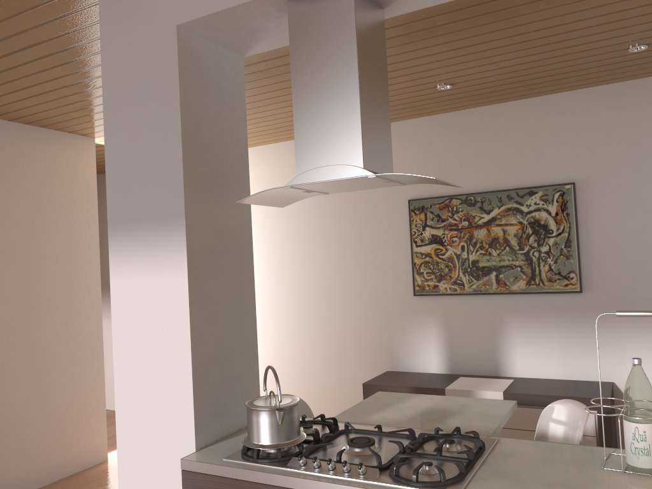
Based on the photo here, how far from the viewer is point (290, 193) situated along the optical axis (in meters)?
2.03

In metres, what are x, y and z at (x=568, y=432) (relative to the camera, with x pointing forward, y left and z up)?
(2.55, -1.10, -0.85)

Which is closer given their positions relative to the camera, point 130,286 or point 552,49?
point 130,286

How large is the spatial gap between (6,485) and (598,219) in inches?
180

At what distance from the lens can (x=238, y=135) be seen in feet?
7.62

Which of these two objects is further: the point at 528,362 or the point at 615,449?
the point at 528,362

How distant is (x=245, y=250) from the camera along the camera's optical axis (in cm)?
232

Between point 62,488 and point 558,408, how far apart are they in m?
3.51

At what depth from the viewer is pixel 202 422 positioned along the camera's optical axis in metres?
2.03

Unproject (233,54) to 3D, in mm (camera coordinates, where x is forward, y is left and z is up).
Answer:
(2330, 380, 784)

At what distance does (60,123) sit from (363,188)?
3.17 metres

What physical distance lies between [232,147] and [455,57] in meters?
1.68

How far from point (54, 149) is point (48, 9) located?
7.32ft

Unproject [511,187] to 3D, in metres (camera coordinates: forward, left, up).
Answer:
(4.31, -1.42, 0.44)

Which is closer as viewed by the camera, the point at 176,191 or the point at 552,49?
the point at 176,191

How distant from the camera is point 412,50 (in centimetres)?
315

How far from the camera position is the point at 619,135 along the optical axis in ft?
13.0

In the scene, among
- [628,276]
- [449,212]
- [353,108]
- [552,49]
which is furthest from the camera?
[449,212]

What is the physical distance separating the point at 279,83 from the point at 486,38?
129cm

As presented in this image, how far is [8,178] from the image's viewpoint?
13.4 feet

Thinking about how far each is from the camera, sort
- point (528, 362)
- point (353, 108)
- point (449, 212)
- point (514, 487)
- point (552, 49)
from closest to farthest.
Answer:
1. point (514, 487)
2. point (353, 108)
3. point (552, 49)
4. point (528, 362)
5. point (449, 212)

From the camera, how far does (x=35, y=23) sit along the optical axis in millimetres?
2563

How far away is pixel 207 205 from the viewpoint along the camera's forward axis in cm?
213
